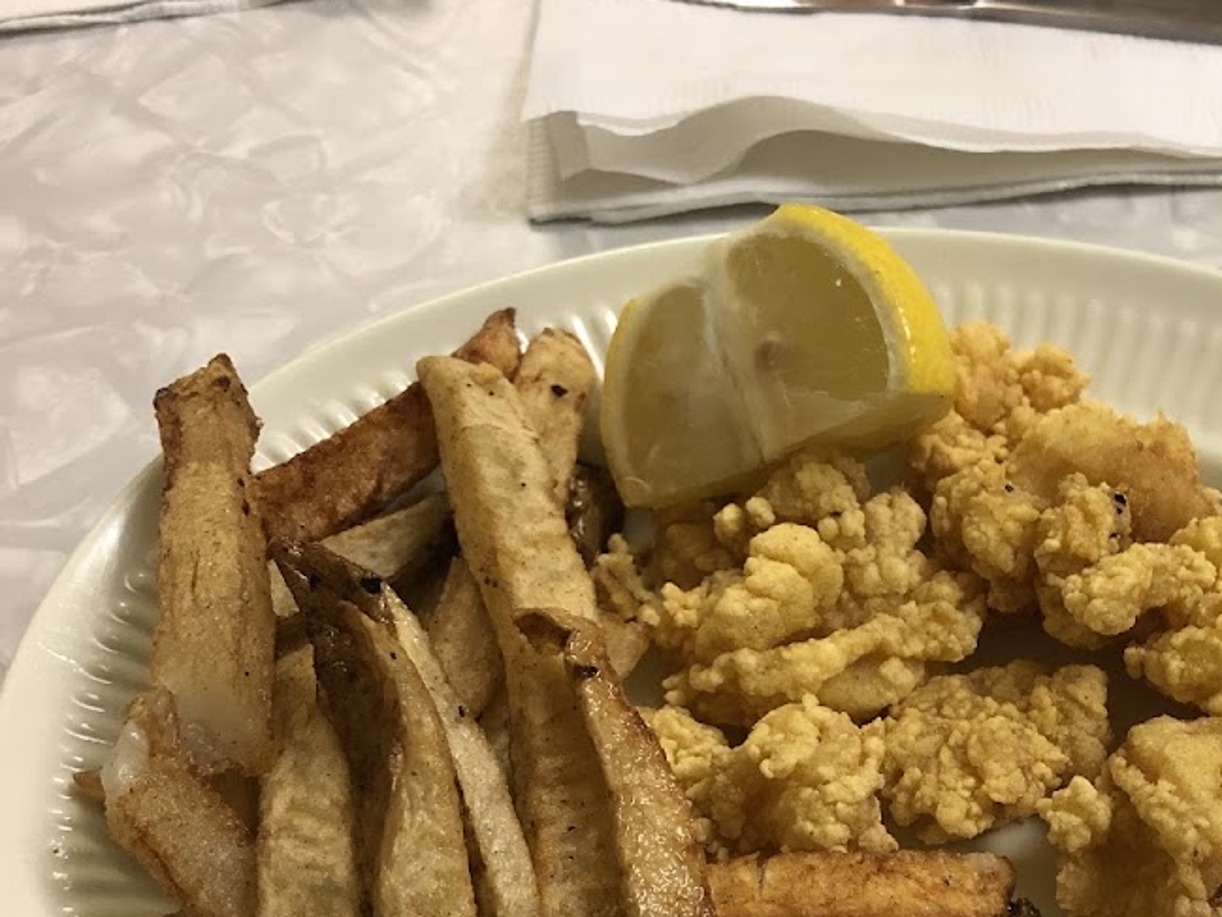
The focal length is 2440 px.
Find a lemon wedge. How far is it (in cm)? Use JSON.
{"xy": [769, 360], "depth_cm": 37.5}
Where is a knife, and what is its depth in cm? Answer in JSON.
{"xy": [1062, 2], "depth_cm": 48.1}
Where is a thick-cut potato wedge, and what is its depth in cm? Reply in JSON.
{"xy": [541, 720], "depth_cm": 33.3}
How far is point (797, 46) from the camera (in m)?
0.474
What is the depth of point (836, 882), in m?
0.325
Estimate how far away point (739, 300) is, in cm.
37.8
